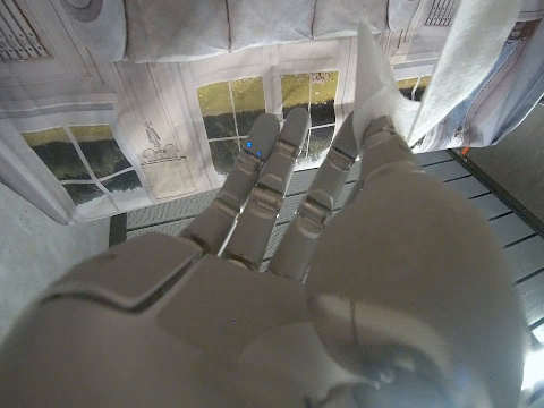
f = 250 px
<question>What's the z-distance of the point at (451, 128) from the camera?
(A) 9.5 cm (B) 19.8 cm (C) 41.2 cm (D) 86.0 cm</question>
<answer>D</answer>
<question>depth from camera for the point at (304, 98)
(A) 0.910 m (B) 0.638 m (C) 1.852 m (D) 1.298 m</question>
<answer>B</answer>
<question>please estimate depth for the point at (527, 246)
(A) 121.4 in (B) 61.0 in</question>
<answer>B</answer>
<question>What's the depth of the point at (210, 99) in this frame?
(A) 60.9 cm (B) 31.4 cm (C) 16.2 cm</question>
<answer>A</answer>
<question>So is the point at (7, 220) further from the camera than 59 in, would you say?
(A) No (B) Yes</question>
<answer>A</answer>
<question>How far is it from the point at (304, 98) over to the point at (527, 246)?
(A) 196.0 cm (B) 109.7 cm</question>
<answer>A</answer>
